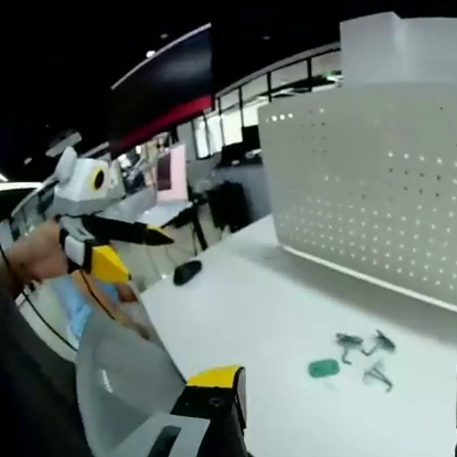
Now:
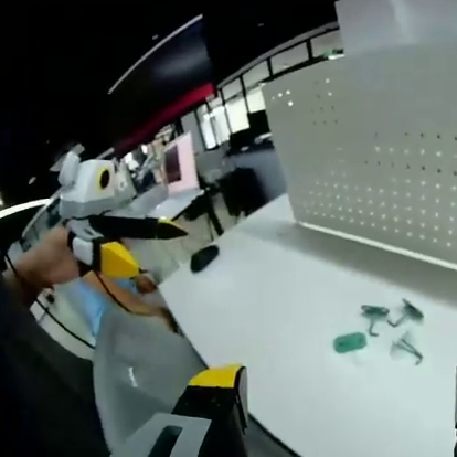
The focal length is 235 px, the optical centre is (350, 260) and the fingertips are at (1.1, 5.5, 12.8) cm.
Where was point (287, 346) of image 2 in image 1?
[263, 367]
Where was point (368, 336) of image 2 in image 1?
[341, 363]
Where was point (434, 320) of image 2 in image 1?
[405, 350]
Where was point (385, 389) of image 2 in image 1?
[357, 414]
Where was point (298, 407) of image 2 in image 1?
[273, 427]
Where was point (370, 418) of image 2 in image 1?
[342, 441]
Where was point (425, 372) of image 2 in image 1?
[396, 399]
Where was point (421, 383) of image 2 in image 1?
[392, 410]
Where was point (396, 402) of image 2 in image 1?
[367, 426]
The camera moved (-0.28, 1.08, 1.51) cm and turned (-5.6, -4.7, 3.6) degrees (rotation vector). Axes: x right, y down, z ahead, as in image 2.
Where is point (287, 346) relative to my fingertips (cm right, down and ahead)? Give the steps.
In image 1: (263, 367)
Lens distortion: too large to triangulate
Depth by eye ≈ 32.5 cm
Right of the camera ≈ -9.5 cm
Down from the camera ≈ 12.9 cm
From the fingertips = (right, down, depth) - fingertips = (-9.5, 12.9, 32.5) - (1.1, 5.5, 12.8) = (-10.6, 7.4, 19.7) cm
Would the fingertips close on that exact spot? no
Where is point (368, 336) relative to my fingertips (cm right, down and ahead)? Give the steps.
In image 1: (341, 363)
Lens distortion: small
Corrected for the turn = (341, 363) rotated by (5.6, 4.7, -3.6) degrees = (366, 337)
Parallax in x = 366 - 368 = -2 px, too small to triangulate
Depth by eye ≈ 32.1 cm
Right of the camera ≈ 2.5 cm
Down from the camera ≈ 10.9 cm
From the fingertips = (right, down, depth) - fingertips = (2.5, 10.9, 32.1) - (1.1, 5.5, 12.8) = (1.4, 5.4, 19.3) cm
Would the fingertips close on that exact spot? no
